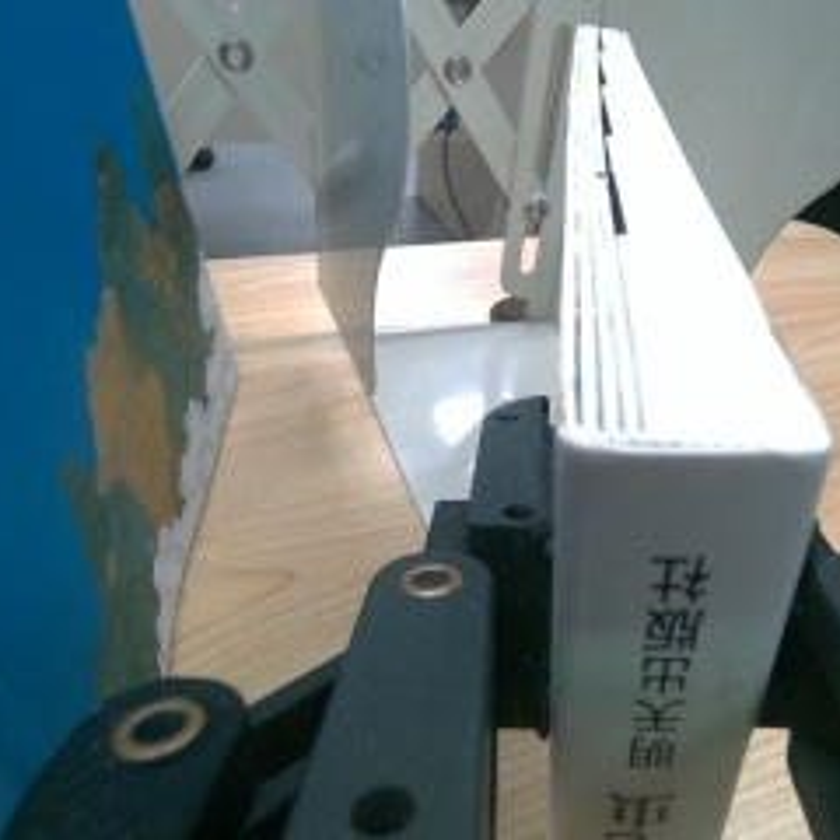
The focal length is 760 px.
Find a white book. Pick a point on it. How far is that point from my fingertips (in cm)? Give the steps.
Where the fingertips would meet: at (602, 463), depth: about 11.2 cm
White book: at (694, 439), depth: about 5.4 cm
Forward = object depth - fingertip depth = 5.4 - 11.2 = -5.8 cm
Right of the fingertips: about 0.1 cm
Down from the fingertips: about -0.5 cm
Total distance = sqrt(forward^2 + right^2 + down^2) = sqrt((-5.8)^2 + 0.1^2 + (-0.5)^2) = 5.8 cm
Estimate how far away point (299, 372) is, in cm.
27.0
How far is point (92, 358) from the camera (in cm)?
14.8
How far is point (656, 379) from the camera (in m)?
0.06
